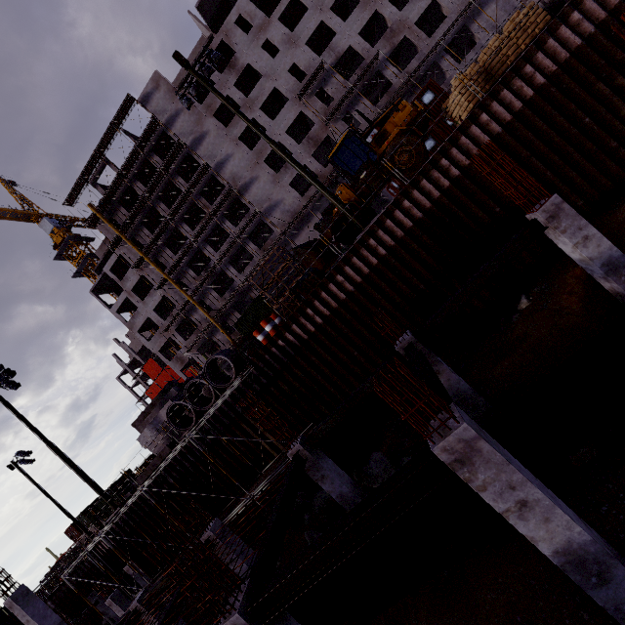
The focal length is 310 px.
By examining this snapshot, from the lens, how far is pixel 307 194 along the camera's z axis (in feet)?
119

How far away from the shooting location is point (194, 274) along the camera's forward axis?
4009cm

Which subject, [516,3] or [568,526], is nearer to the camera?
[568,526]

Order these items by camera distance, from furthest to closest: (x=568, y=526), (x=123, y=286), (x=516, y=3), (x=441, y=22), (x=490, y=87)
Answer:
(x=123, y=286) → (x=441, y=22) → (x=516, y=3) → (x=490, y=87) → (x=568, y=526)

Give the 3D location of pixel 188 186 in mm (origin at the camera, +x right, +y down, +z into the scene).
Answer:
(-14491, -14834, 36656)

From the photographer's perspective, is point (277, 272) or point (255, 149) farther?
point (255, 149)

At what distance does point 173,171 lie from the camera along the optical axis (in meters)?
38.3

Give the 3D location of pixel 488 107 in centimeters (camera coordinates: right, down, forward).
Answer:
(657, -762, 1164)

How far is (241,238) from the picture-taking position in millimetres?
38312

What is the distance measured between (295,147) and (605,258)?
3403 cm

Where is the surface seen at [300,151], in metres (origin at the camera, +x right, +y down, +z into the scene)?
(-1.39, -18.28, 35.56)

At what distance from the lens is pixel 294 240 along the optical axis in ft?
122

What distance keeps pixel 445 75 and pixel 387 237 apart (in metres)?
32.3

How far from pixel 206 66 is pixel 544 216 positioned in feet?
49.1

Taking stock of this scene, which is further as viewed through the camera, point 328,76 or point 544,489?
point 328,76

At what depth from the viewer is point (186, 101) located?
1441 cm

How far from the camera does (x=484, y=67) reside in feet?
40.2

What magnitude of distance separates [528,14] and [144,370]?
77.4 m

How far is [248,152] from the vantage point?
120ft

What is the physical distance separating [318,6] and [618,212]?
3777 centimetres

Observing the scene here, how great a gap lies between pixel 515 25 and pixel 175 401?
70.7 ft

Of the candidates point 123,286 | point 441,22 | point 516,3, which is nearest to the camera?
point 516,3

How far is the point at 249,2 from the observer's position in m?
33.9
